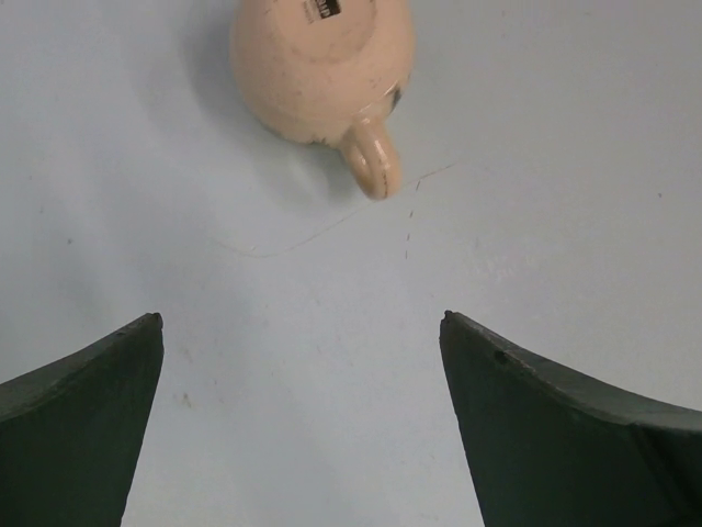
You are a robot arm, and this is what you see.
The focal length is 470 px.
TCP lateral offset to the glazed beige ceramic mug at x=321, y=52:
right by 0.009 m
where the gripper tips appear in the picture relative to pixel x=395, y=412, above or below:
above
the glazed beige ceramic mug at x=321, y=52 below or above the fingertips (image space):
above
